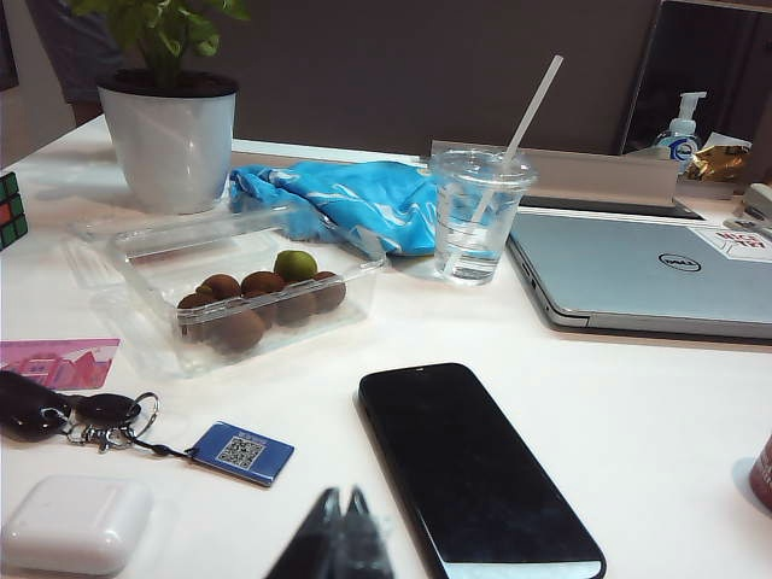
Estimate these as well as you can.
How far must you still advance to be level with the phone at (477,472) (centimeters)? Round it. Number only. 15
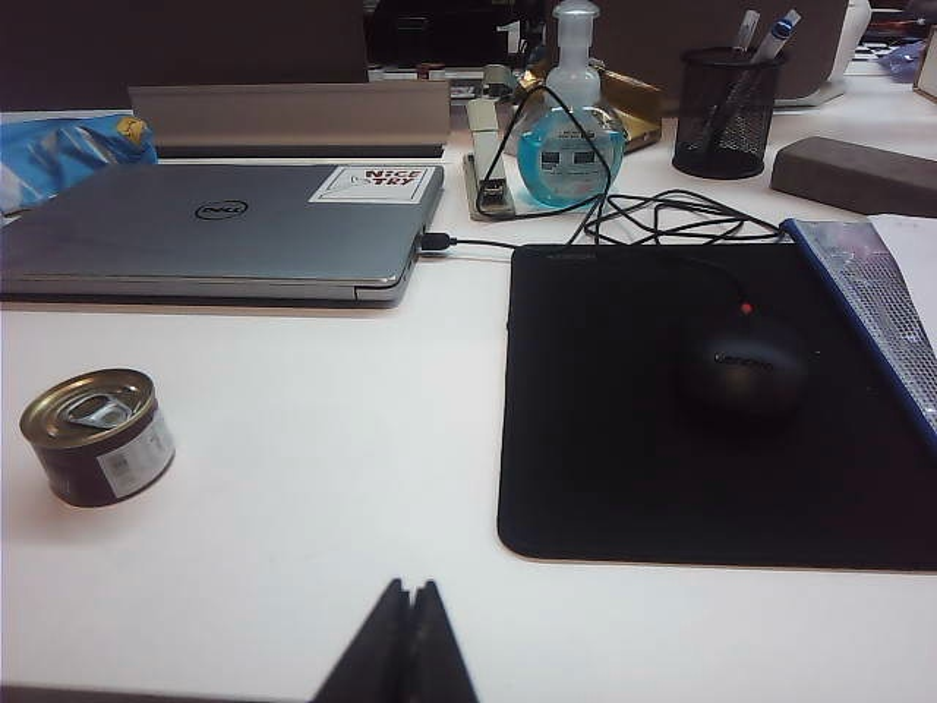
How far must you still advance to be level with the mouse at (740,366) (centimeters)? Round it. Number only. 21
